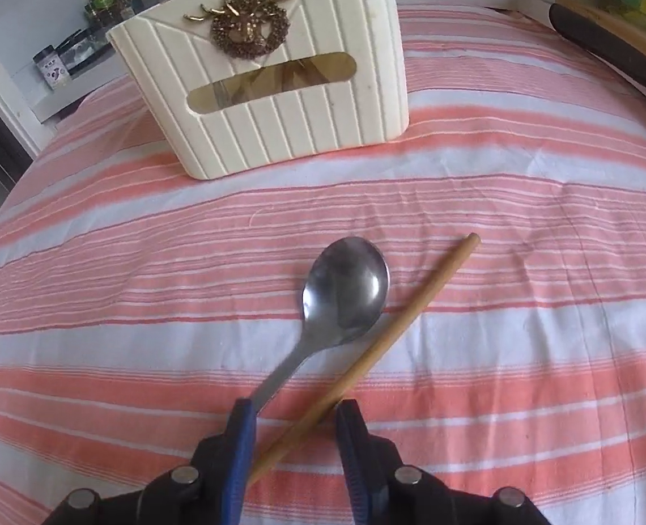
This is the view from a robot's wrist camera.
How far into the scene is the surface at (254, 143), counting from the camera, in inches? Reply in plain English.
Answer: In this image, the depth of the surface at (254, 143) is roughly 8.2 inches.
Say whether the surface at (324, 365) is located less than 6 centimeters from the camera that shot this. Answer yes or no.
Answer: no
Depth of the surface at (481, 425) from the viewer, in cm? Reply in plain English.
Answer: The surface at (481, 425) is at a depth of 10.8 centimeters.
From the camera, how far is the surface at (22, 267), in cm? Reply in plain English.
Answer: The z-distance from the camera to the surface at (22, 267) is 22.6 centimeters.
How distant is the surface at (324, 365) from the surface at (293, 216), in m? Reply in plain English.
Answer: The vector from the surface at (293, 216) to the surface at (324, 365) has a length of 0.086 meters.
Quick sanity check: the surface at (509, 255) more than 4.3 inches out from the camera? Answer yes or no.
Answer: yes
